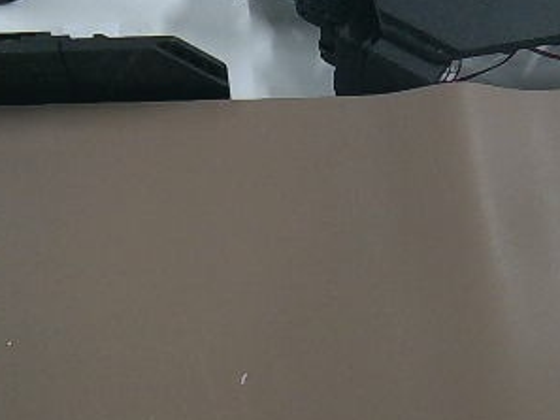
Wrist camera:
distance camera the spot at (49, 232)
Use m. 0.573 metres
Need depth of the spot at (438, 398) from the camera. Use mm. 515 millimetres
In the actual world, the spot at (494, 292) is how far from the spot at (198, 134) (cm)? 22.5 centimetres
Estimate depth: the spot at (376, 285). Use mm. 550 millimetres
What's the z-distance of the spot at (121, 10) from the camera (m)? 0.781 metres
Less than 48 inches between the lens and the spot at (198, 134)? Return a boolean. true
